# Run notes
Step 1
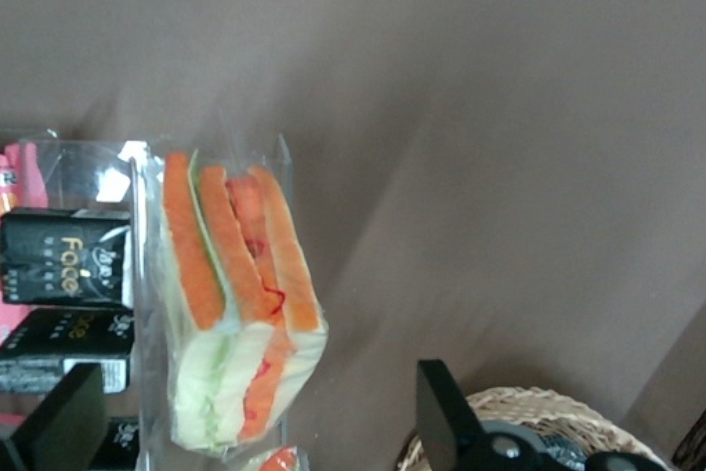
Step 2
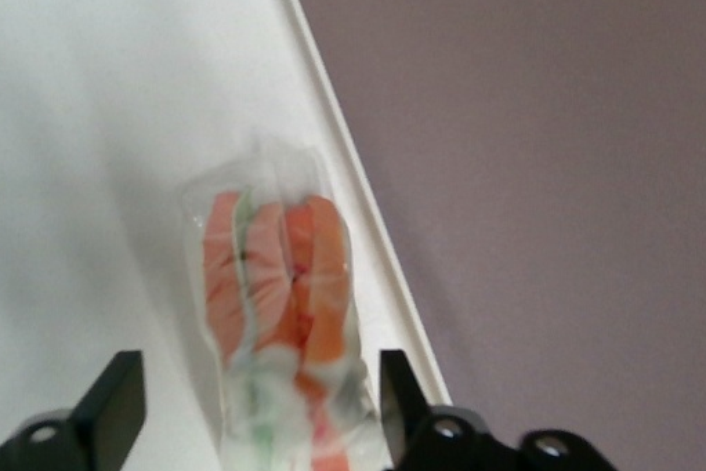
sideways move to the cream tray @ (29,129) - 11 centimetres left.
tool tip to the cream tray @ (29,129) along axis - 8 centimetres.
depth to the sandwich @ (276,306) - 19 centimetres.
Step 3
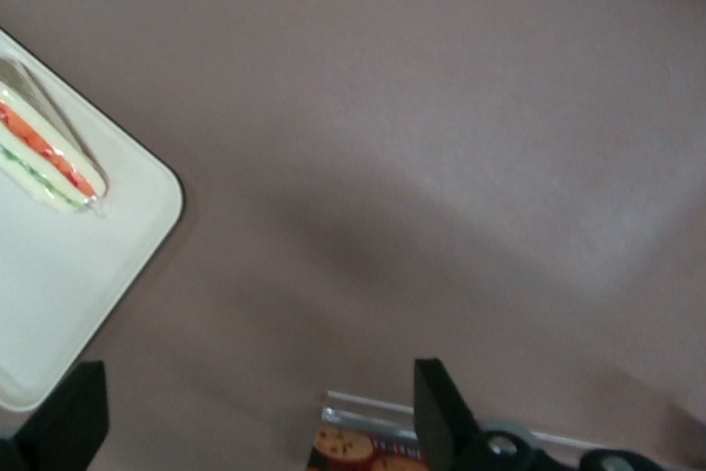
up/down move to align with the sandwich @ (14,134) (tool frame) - 6 centimetres up.
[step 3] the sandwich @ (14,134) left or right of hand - Left.
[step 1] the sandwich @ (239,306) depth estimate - 16 centimetres.
